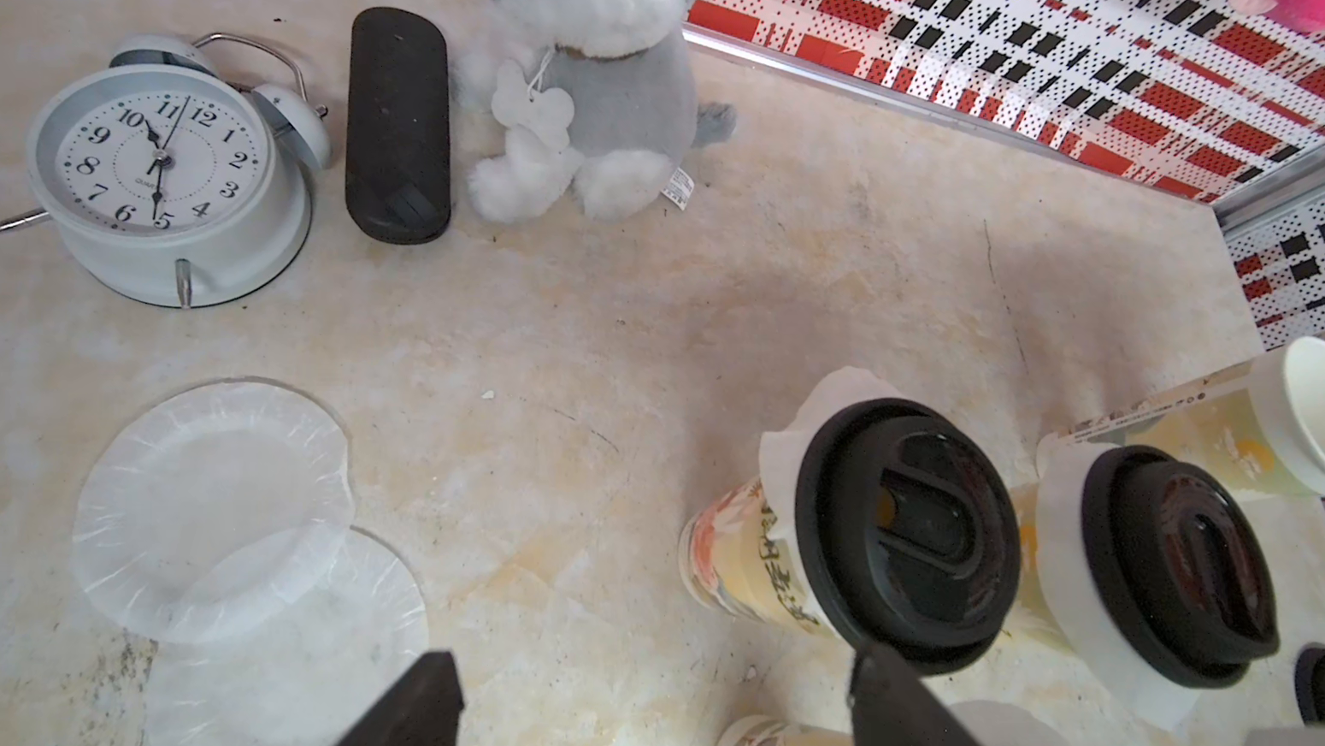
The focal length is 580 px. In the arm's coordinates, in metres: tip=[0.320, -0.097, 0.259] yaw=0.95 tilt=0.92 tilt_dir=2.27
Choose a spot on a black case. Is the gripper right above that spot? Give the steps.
Black case: at (398, 121)
Spot straight below the gripper: (514, 640)
Error right in the image ≈ -0.098 m
Error up in the image ≈ 0.274 m
Image right, in the arm's axes = (cos(yaw), sin(yaw)) = (cos(0.95), sin(0.95)) = (0.582, 0.813)
Image up, in the arm's axes = (-sin(yaw), cos(yaw)) = (-0.813, 0.582)
Move = error right * image right + error up * image up = -0.098 * (0.582, 0.813) + 0.274 * (-0.813, 0.582) = (-0.280, 0.080) m
Target = tip + move = (0.320, -0.097) + (-0.280, 0.080) = (0.040, -0.017) m
Distance to move = sqrt((-0.280)^2 + 0.080^2) = 0.291 m
Lined up (within 0.02 m)? 0.291 >= 0.02, so no
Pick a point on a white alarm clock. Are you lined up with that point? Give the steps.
White alarm clock: at (163, 172)
Spot straight below the gripper: (514, 640)
Error right in the image ≈ -0.201 m
Error up in the image ≈ 0.208 m
Image right, in the arm's axes = (cos(yaw), sin(yaw)) = (cos(0.95), sin(0.95)) = (0.582, 0.813)
Image up, in the arm's axes = (-sin(yaw), cos(yaw)) = (-0.813, 0.582)
Move = error right * image right + error up * image up = -0.201 * (0.582, 0.813) + 0.208 * (-0.813, 0.582) = (-0.286, -0.042) m
Target = tip + move = (0.320, -0.097) + (-0.286, -0.042) = (0.034, -0.139) m
Distance to move = sqrt((-0.286)^2 + (-0.042)^2) = 0.289 m
Lined up (within 0.02 m)? 0.289 >= 0.02, so no
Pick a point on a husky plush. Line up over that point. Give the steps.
Husky plush: at (586, 22)
Spot straight below the gripper: (514, 640)
Error right in the image ≈ -0.002 m
Error up in the image ≈ 0.254 m
Image right, in the arm's axes = (cos(yaw), sin(yaw)) = (cos(0.95), sin(0.95)) = (0.582, 0.813)
Image up, in the arm's axes = (-sin(yaw), cos(yaw)) = (-0.813, 0.582)
Move = error right * image right + error up * image up = -0.002 * (0.582, 0.813) + 0.254 * (-0.813, 0.582) = (-0.208, 0.146) m
Target = tip + move = (0.320, -0.097) + (-0.208, 0.146) = (0.112, 0.049) m
Distance to move = sqrt((-0.208)^2 + 0.146^2) = 0.254 m
Lined up already (within 0.02 m)? 0.254 >= 0.02, so no
